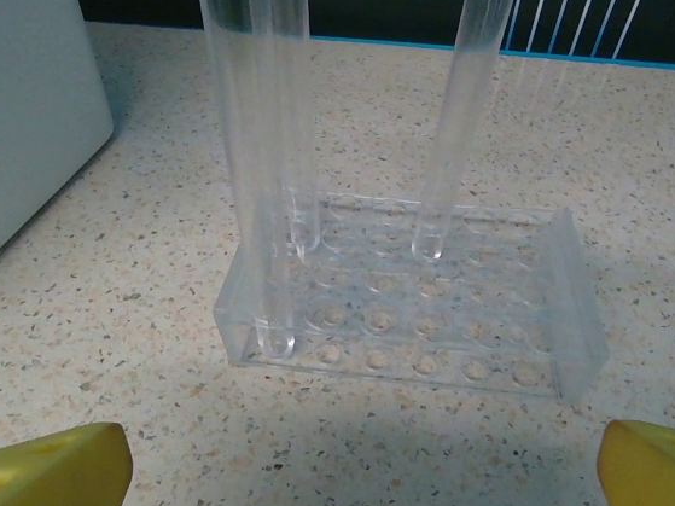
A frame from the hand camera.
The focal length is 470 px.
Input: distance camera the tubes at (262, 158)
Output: 0.130 meters
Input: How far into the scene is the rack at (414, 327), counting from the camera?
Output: 0.198 meters
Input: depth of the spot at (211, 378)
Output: 0.184 meters
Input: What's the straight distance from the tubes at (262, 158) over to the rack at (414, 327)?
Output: 0.104 meters
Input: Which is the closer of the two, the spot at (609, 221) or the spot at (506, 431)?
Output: the spot at (506, 431)
